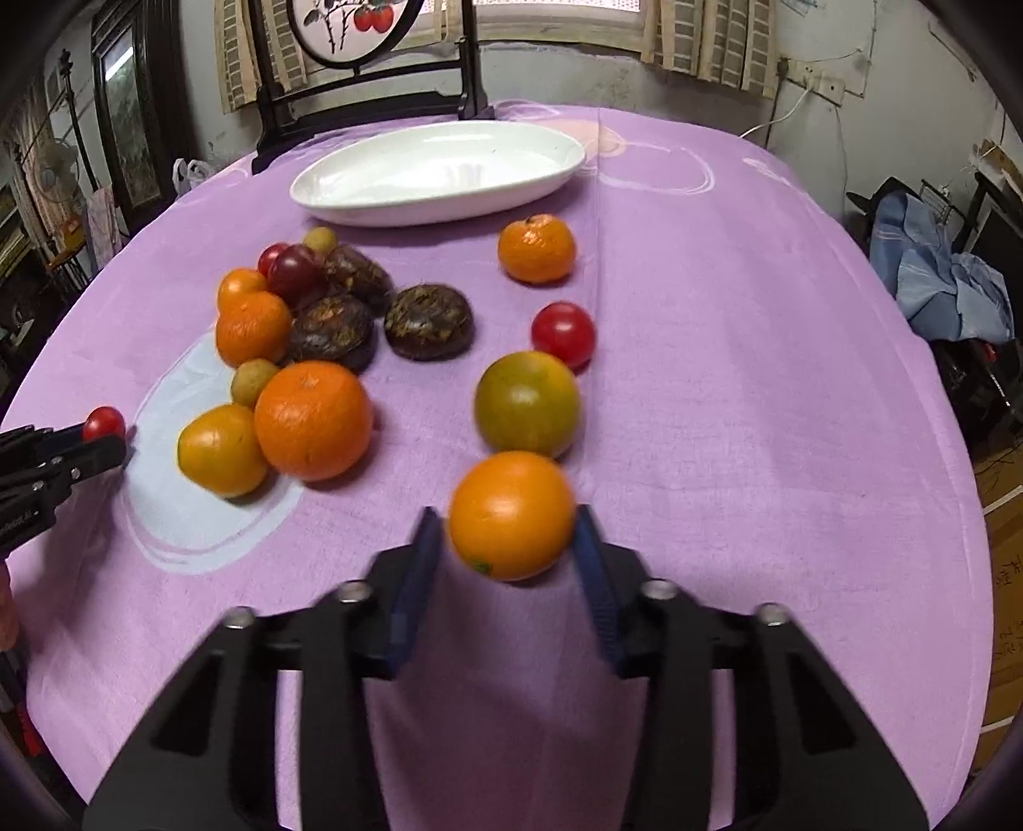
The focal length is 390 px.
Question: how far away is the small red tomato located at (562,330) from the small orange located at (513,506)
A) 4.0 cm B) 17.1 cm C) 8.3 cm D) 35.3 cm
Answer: C)

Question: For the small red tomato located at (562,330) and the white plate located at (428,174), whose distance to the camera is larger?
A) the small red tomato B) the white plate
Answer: B)

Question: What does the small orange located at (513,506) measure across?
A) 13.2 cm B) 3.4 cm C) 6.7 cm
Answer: B)

